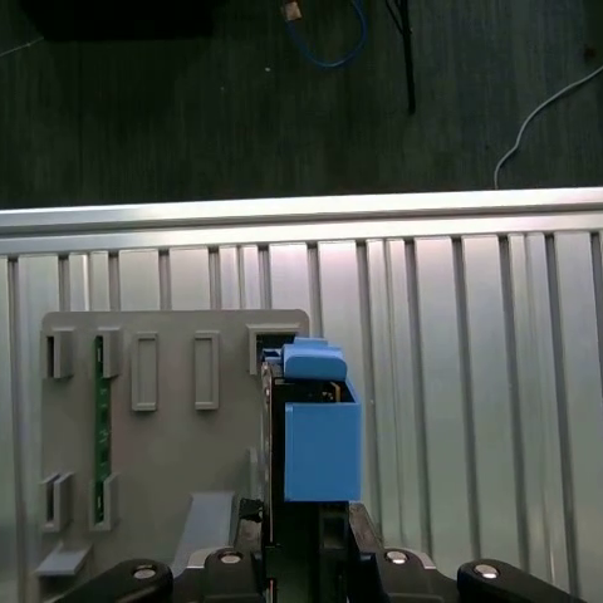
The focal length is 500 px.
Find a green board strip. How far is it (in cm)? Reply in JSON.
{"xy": [103, 383], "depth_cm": 36.8}
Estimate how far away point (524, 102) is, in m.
1.309
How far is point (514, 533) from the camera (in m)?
0.401
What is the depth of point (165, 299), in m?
0.395
